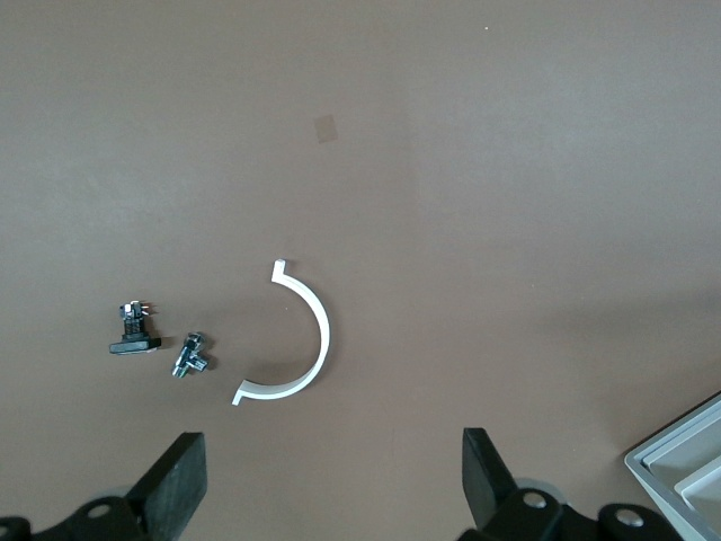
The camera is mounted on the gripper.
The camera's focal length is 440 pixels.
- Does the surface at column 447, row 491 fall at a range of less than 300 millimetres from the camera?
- no
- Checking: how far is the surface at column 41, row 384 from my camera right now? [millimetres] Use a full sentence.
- The range from the camera to the surface at column 41, row 384 is 577 millimetres.
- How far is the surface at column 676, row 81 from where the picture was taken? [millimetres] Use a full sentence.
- Along the camera's viewing axis, the surface at column 676, row 81 is 495 millimetres out.
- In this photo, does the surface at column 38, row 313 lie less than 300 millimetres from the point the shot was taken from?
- no
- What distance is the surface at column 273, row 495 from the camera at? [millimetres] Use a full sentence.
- The surface at column 273, row 495 sits 589 millimetres from the camera.
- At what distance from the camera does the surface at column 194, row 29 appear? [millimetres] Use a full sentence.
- The camera depth at the surface at column 194, row 29 is 505 millimetres.
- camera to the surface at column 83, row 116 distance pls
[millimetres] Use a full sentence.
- Seen from the camera, the surface at column 83, row 116 lies at a depth of 524 millimetres.
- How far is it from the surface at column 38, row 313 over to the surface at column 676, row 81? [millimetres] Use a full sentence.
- The surface at column 676, row 81 lies at a distance from the surface at column 38, row 313 of about 829 millimetres.
